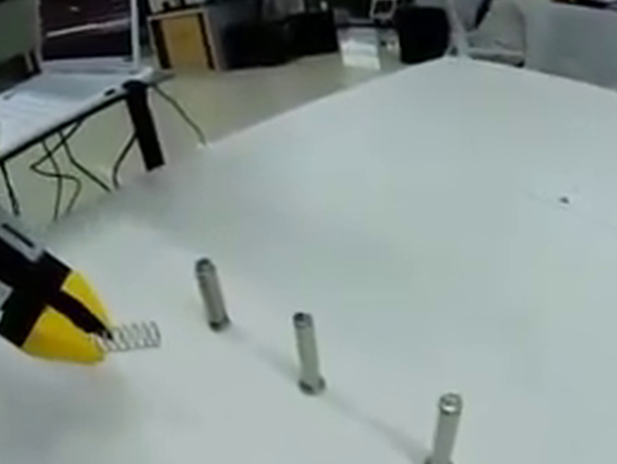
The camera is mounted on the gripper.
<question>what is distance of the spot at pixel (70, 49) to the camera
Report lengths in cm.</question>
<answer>66.8 cm.</answer>
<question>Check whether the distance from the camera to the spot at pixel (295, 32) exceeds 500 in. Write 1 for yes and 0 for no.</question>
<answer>0</answer>
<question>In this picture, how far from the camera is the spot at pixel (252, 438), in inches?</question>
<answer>11.2 in.</answer>
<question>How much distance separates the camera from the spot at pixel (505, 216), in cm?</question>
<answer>48.5 cm.</answer>
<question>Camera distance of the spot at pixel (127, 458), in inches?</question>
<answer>10.8 in.</answer>
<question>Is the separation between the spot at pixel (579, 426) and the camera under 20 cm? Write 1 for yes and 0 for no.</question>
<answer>0</answer>
